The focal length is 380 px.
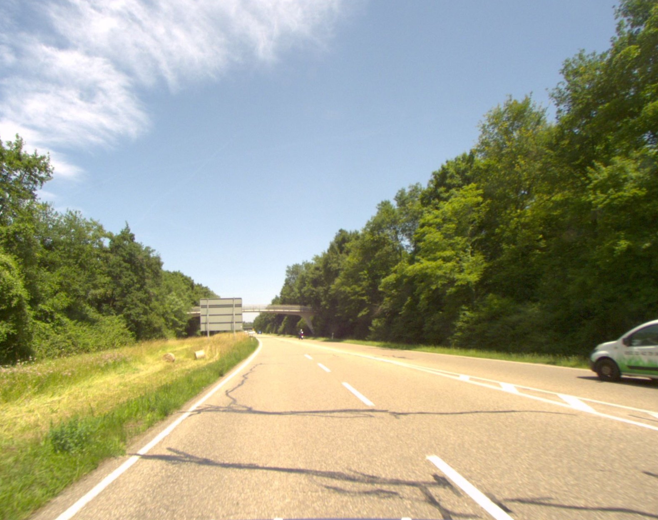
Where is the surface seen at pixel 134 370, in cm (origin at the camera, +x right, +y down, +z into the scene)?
(-927, 514, 1636)

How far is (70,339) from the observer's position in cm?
2566

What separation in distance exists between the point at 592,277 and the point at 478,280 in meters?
15.2

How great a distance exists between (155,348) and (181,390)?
2171 cm

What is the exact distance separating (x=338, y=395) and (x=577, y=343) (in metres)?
16.3

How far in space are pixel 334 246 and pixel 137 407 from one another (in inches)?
2231

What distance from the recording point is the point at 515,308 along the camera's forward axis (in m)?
24.8

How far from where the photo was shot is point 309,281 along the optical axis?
80538 millimetres

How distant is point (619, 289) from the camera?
1743cm

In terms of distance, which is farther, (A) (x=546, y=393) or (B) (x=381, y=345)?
(B) (x=381, y=345)

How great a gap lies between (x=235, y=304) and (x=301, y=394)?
28.5 m

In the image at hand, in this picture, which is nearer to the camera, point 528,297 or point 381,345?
point 528,297

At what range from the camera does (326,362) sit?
17.5 meters

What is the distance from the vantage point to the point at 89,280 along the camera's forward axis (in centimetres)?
3361

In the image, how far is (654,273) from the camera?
16.9 meters

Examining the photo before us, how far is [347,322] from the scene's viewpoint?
183 feet

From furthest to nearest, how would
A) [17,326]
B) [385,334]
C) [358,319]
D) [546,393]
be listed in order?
[358,319] > [385,334] > [17,326] > [546,393]

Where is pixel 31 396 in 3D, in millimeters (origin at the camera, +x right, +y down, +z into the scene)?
(-6791, 3032, 7428)

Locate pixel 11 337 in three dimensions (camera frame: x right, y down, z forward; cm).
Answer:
(-1691, 390, 1773)

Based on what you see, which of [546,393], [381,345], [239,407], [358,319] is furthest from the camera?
[358,319]

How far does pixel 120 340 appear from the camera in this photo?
36665 millimetres

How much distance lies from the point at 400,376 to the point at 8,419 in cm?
1044

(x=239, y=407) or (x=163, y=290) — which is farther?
(x=163, y=290)
